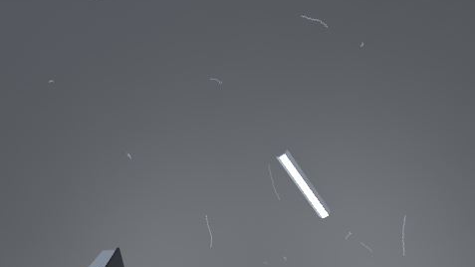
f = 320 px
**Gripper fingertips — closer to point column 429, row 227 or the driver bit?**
The driver bit.

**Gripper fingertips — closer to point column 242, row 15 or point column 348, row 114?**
Point column 348, row 114.

